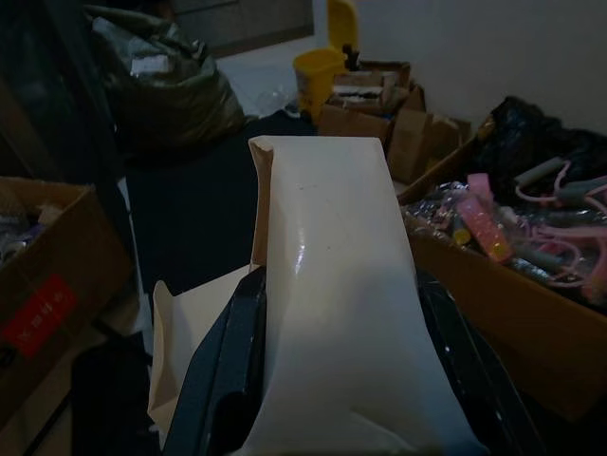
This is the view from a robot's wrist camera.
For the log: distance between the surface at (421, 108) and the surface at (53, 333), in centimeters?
109.3cm.

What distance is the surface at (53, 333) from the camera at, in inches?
20.0in.

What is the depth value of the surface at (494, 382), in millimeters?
68mm.

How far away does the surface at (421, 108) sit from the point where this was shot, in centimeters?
119.1cm.

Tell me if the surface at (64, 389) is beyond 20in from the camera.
Yes.

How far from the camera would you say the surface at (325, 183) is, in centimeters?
9.4cm.

